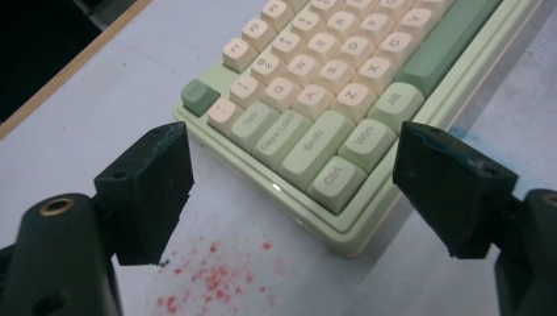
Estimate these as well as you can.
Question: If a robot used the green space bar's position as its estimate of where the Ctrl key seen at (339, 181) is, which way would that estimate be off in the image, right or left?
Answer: Right.

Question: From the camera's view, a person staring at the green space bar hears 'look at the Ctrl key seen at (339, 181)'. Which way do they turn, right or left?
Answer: Left.

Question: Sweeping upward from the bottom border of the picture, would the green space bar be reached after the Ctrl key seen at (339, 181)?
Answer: Yes.

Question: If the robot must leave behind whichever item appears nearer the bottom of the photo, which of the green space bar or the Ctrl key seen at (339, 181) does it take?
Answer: The green space bar.

